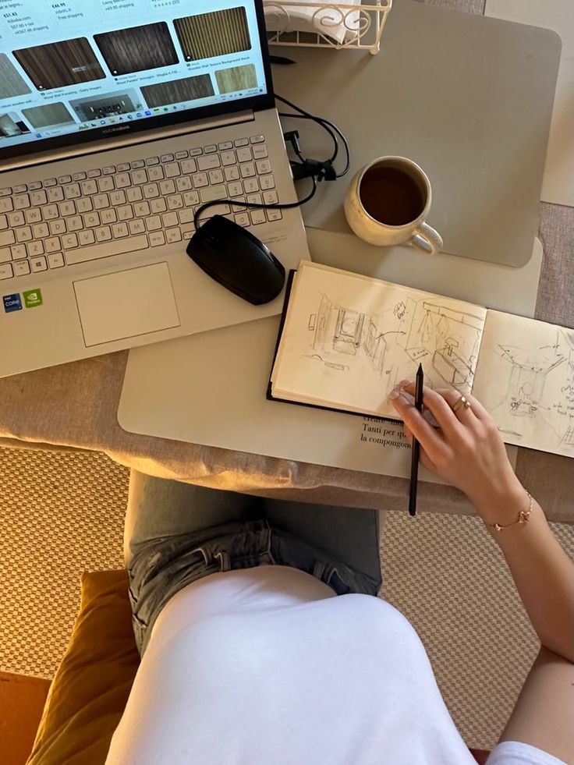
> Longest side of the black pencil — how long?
15.3 cm
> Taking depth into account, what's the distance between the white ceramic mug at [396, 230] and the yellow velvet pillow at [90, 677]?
65.9 cm
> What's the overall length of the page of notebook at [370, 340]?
20.8 cm
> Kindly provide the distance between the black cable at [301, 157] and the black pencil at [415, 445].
33.5 cm
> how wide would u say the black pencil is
0.7 cm
